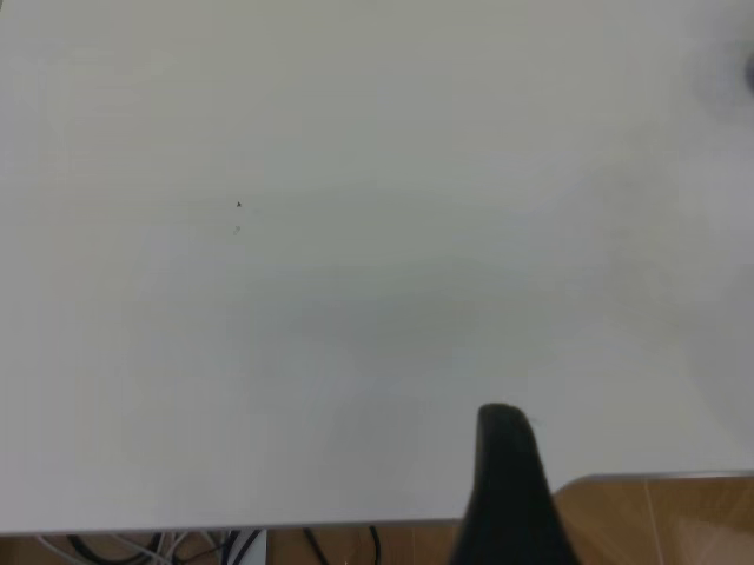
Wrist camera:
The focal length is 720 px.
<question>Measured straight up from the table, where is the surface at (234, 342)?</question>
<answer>0.0 in.</answer>
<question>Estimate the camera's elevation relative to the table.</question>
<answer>18.4 in.</answer>
